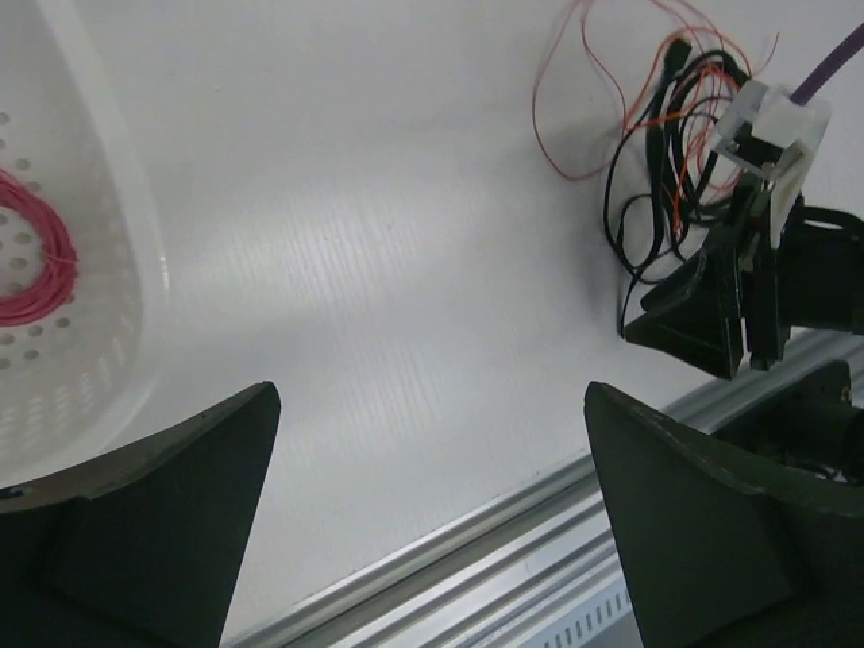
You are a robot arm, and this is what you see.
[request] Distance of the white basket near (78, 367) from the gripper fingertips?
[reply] 20.6 centimetres
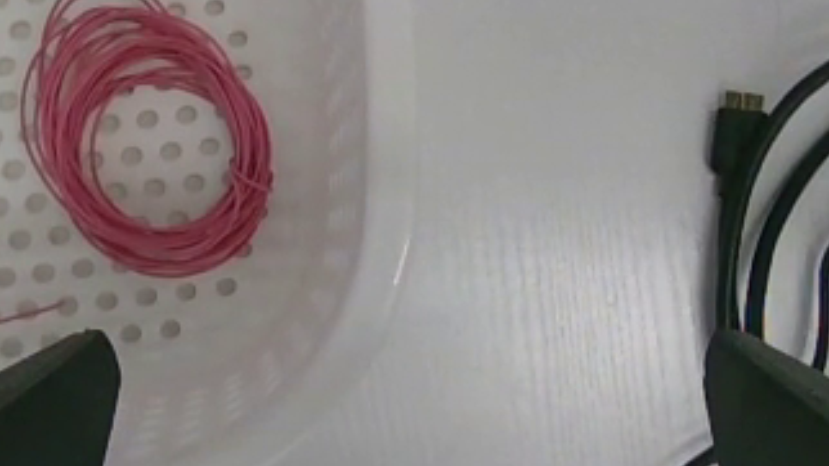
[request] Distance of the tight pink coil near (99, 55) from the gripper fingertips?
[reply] 19.2 centimetres
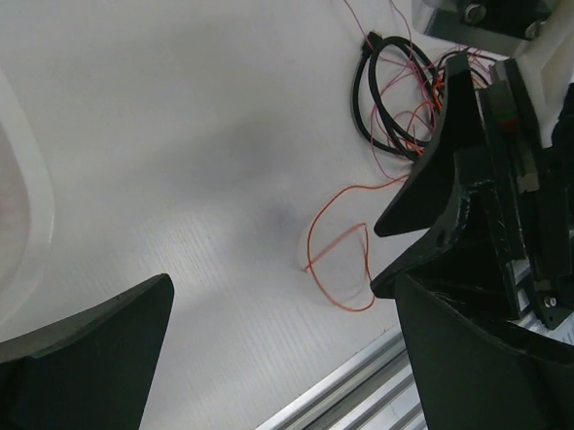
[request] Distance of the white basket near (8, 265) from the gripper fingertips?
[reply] 21.0 centimetres
